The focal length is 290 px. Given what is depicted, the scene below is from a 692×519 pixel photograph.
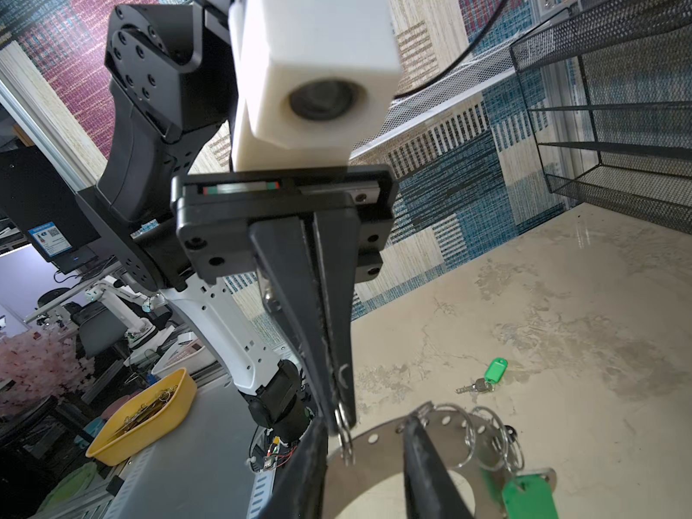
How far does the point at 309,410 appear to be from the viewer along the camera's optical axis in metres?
0.562

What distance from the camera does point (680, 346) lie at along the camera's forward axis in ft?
1.115

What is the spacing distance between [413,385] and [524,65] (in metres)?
0.586

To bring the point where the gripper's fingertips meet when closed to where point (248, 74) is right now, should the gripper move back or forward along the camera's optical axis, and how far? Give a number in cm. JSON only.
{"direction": "back", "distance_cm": 2.1}

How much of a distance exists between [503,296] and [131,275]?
1.985 feet

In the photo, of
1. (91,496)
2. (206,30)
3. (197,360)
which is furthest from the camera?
(197,360)

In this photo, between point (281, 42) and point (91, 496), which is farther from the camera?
point (91, 496)

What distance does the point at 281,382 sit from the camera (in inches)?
19.48

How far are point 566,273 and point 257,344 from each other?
569 millimetres

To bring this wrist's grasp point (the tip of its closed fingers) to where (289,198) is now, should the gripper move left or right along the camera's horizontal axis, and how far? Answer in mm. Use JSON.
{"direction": "left", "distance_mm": 30}

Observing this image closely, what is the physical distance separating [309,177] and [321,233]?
0.031 metres

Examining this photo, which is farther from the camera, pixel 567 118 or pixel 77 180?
pixel 77 180

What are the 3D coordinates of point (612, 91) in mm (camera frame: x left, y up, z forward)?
(-508, 299, 517)

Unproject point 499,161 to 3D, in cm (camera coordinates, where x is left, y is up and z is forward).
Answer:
(-38.2, 22.6, 69.4)

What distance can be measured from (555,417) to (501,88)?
626 millimetres

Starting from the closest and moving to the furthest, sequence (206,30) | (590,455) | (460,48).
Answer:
(206,30) → (590,455) → (460,48)

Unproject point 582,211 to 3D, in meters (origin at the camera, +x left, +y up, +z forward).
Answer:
(-0.556, 0.105, 0.645)

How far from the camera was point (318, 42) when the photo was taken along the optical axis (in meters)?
0.063

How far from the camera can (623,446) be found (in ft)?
0.977

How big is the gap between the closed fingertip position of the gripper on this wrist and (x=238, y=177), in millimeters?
106

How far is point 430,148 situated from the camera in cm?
67.9

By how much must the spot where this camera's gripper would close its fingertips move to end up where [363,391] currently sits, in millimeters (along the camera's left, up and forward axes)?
(-30, -183, 456)

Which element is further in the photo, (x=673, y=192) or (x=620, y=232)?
(x=620, y=232)

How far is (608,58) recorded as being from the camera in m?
0.497

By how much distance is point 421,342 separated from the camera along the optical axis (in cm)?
57.6

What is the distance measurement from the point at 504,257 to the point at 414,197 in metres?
0.252

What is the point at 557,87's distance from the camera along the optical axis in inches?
24.06
